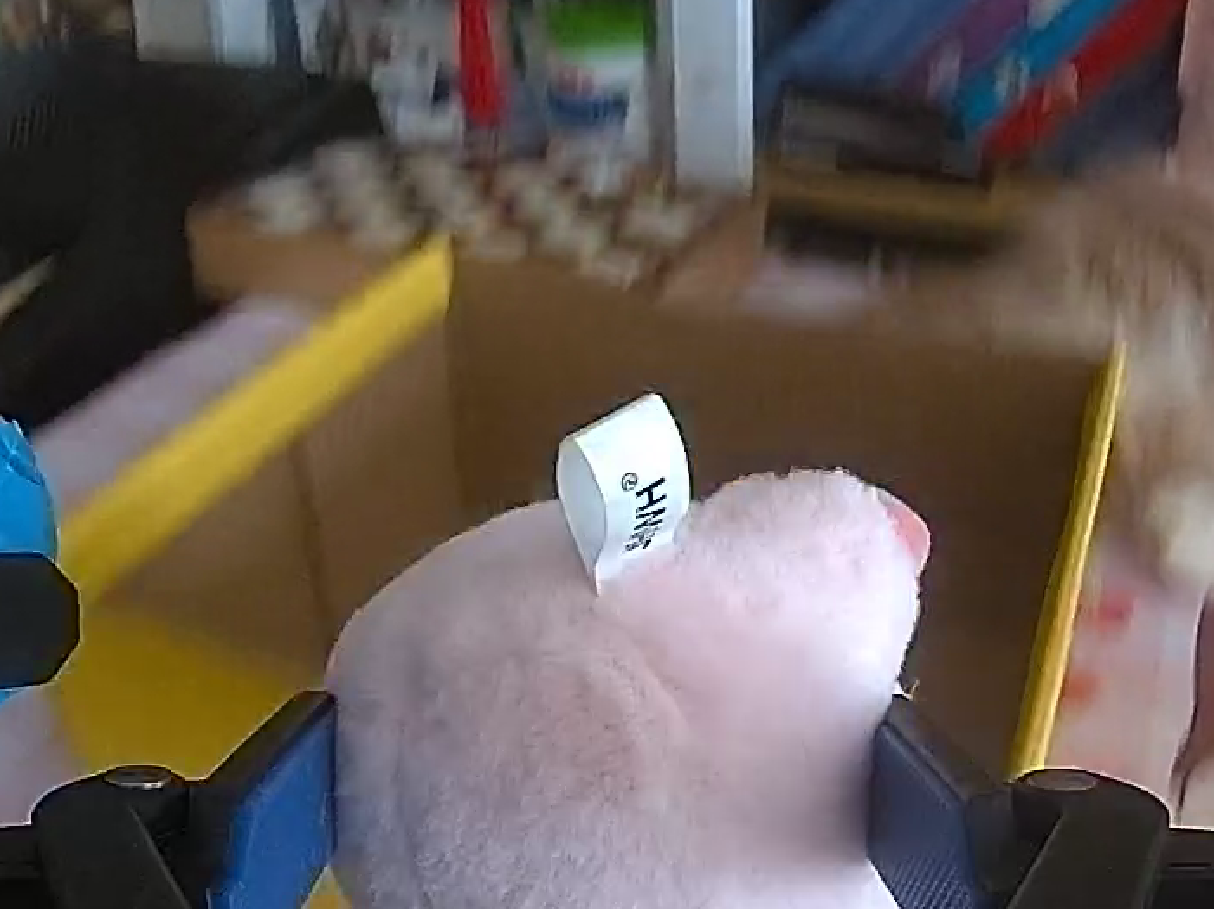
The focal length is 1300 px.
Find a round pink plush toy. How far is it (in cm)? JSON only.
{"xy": [626, 748], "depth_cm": 11.6}
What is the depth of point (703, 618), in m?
0.12
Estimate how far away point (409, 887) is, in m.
0.12
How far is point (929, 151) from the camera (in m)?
0.69
